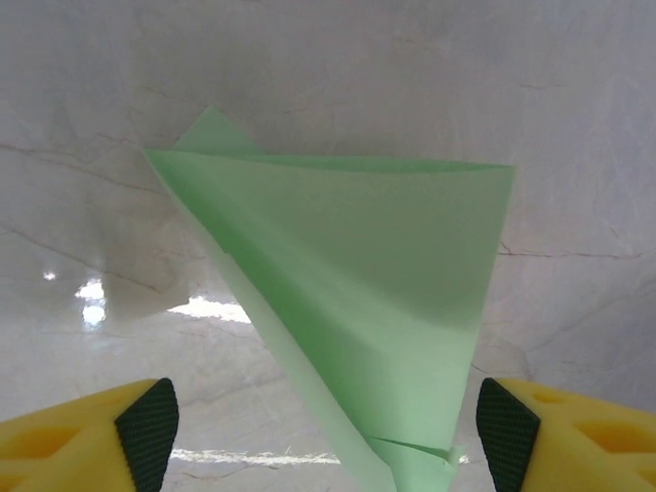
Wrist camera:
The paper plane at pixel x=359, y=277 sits 4.7 in from the camera.
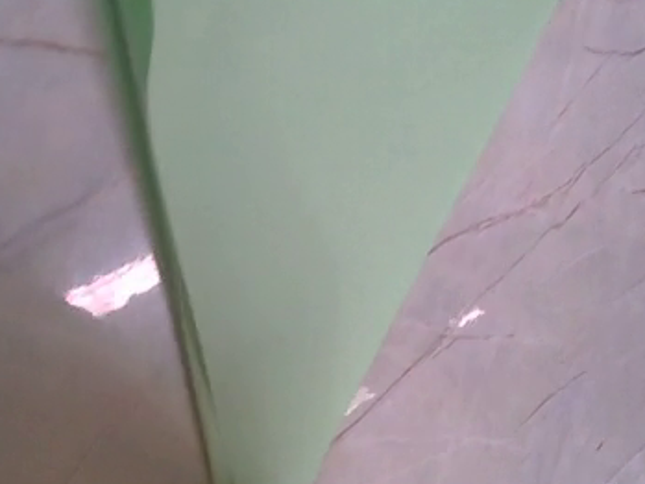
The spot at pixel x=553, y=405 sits 5.3 in from the camera.
